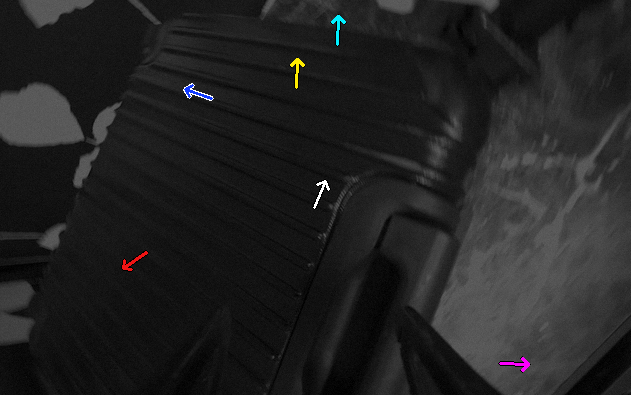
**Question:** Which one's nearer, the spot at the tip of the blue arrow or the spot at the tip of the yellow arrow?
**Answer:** The spot at the tip of the yellow arrow sits closer.

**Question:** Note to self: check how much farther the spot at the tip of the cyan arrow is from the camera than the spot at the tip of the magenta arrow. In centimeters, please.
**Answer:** 16.2 cm farther.

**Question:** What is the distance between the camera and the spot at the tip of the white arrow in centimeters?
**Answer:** I'd estimate 14.0 cm.

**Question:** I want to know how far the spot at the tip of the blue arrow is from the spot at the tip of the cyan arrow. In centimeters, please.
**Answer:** approx 35.7 cm

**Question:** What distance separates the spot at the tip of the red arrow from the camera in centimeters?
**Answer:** Somewhere near 19.9 cm.

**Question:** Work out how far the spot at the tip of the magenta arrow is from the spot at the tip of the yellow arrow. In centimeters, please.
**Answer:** 39.7 cm

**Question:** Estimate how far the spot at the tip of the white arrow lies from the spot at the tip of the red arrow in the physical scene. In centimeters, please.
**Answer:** Approximately 20.1 cm.

